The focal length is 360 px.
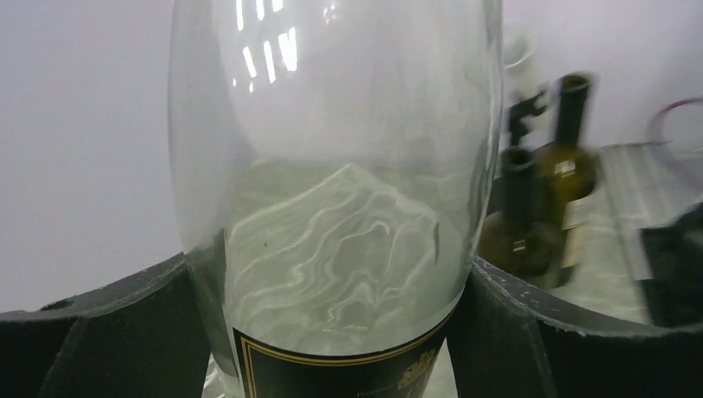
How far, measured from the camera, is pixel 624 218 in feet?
1.739

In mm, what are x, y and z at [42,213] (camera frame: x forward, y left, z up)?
(458, 399, -16)

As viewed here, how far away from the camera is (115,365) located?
2.87 inches

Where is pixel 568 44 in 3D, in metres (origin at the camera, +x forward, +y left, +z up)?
(0.522, -0.321, 0.232)

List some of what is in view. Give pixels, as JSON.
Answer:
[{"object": "bottle", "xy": [340, 191]}]

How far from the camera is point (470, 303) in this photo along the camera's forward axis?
0.107 m

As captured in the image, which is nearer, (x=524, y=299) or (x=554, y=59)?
(x=524, y=299)

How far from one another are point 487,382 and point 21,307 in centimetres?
57.0

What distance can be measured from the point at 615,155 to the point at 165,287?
2.418ft

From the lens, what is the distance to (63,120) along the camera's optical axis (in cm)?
47.9

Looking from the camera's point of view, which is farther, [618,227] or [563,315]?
[618,227]

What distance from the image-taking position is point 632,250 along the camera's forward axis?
0.493m

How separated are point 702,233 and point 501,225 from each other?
20.9 centimetres

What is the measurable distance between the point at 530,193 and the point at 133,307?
280 mm

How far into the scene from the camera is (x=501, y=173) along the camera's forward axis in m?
0.278

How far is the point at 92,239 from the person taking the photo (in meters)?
0.515

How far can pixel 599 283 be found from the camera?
476mm
